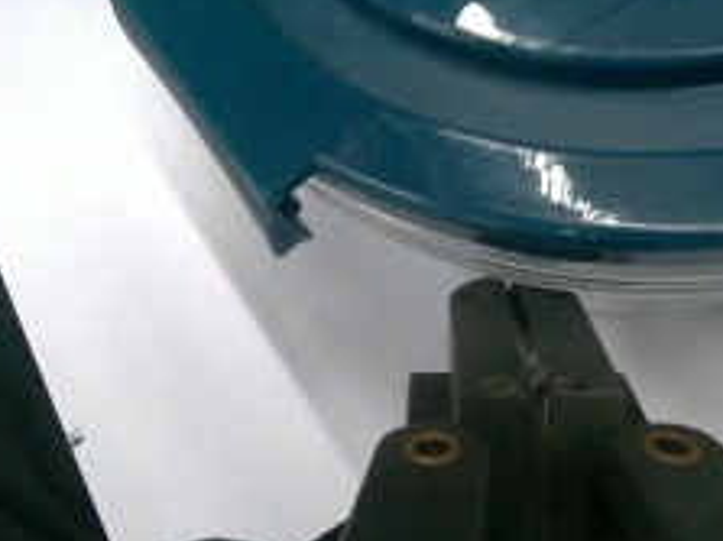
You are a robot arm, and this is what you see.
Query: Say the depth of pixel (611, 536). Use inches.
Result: 3 inches or so.
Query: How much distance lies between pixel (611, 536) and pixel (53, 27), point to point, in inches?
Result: Approximately 8 inches.
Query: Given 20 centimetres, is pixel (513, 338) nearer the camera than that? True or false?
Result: true
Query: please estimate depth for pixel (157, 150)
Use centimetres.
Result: 18 centimetres.
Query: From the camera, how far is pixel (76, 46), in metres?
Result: Pixel (76, 46) sits about 0.19 metres away.
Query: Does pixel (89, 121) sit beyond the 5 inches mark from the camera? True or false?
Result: true
